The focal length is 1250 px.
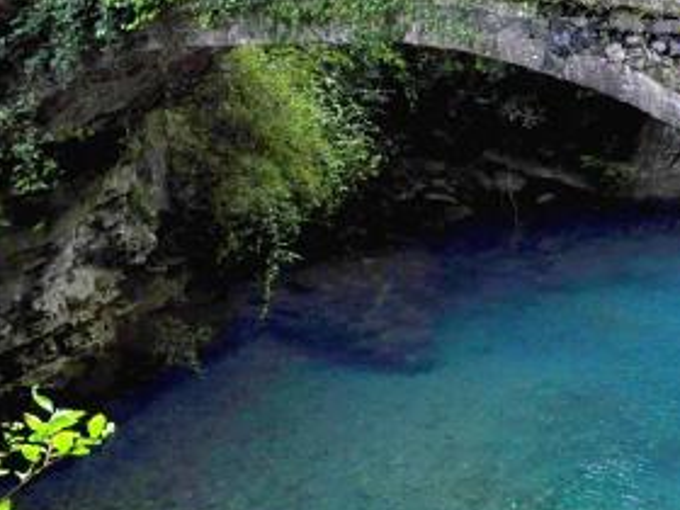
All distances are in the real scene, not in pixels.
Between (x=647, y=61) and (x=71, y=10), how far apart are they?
18.3 ft

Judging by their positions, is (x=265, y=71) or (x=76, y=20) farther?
(x=265, y=71)

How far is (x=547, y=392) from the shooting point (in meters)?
13.4

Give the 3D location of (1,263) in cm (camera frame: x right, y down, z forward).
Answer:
(-354, 8, 1313)

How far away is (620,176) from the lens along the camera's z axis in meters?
19.1

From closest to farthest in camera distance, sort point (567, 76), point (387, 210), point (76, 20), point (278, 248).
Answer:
point (567, 76), point (76, 20), point (278, 248), point (387, 210)

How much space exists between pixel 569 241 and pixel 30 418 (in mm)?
15218

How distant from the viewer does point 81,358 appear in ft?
45.8

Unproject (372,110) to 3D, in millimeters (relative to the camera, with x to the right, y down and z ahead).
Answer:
(455, -2006, 17241)

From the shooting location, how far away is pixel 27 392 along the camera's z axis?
13.4 metres

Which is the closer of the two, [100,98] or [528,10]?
[528,10]

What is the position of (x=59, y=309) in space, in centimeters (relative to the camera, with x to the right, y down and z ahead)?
(-308, 59, 1383)

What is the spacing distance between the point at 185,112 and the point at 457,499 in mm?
6075

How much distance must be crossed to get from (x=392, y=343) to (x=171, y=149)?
3566 millimetres

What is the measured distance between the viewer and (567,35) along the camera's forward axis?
9113mm

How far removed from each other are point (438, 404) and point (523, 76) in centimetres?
685

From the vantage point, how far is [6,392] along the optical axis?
13482 millimetres

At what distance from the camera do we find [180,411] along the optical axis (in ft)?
43.6

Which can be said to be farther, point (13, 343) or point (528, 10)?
point (13, 343)

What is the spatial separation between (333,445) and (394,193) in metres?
6.46

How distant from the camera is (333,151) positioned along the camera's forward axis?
15.8m

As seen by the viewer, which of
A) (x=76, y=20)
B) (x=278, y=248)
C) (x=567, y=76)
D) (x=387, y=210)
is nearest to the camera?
(x=567, y=76)

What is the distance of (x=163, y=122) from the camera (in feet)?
49.1
